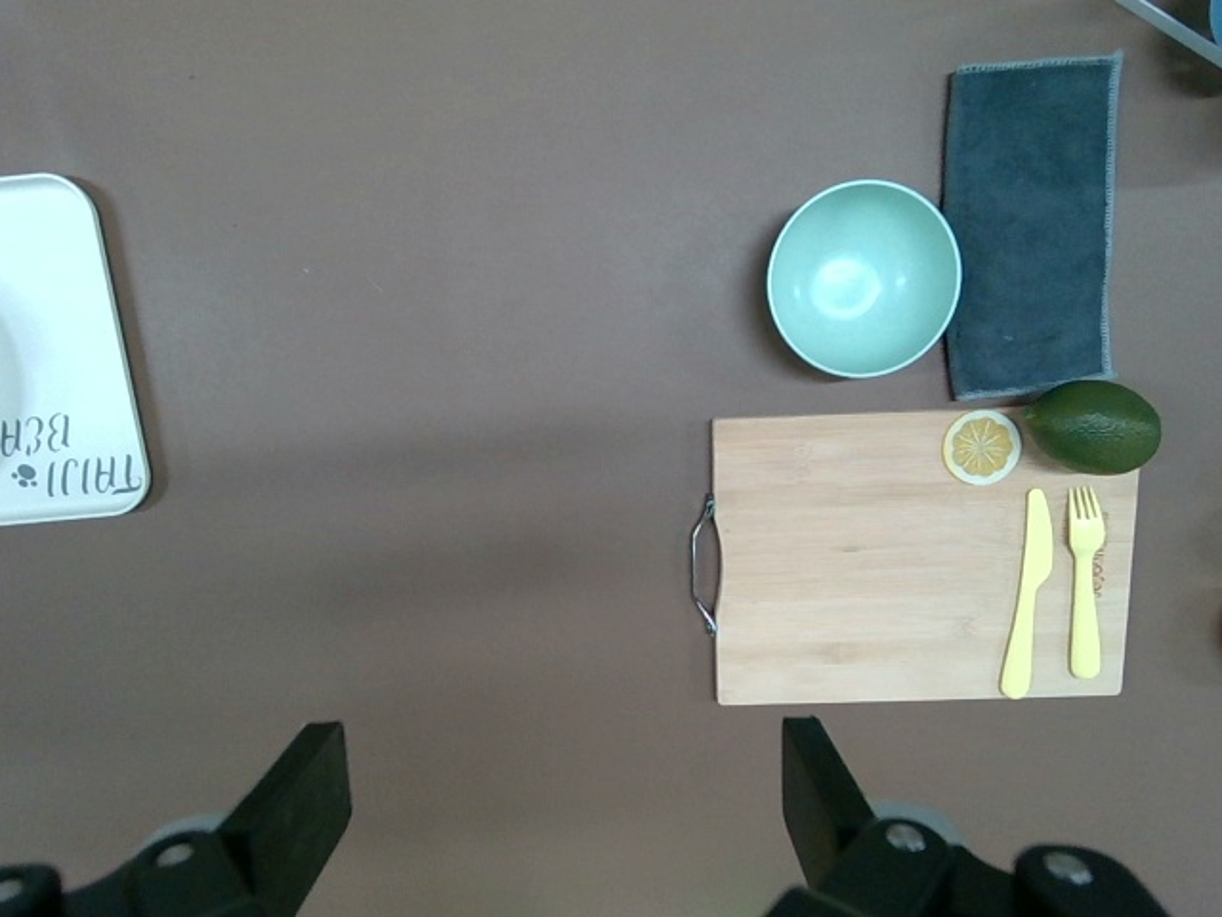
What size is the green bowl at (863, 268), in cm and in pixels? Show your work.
True span ≈ 13.6 cm
Opposite edges: (864, 180), (864, 377)
Apparent span = 377 − 180 = 197 px
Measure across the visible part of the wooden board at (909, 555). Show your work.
True span ≈ 32.3 cm
Opposite edges: (721, 560), (1130, 551)
Apparent span = √((1130 − 721)² + (560 − 551)²) = 409 px
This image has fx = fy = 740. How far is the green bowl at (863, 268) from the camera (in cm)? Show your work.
Depth = focal length × true span ÷ apparent span = 740 × 13.6 ÷ 197 = 51.1 cm
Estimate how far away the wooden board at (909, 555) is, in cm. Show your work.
Depth = focal length × true span ÷ apparent span = 740 × 32.3 ÷ 409 = 58.4 cm
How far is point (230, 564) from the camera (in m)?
0.607
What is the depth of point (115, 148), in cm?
55.3
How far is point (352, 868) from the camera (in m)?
0.651
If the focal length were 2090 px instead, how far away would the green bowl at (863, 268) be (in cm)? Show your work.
Depth = focal length × true span ÷ apparent span = 2090 × 13.6 ÷ 197 = 144.3 cm
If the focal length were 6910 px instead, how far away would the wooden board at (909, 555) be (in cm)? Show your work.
Depth = focal length × true span ÷ apparent span = 6910 × 32.3 ÷ 409 = 545.7 cm
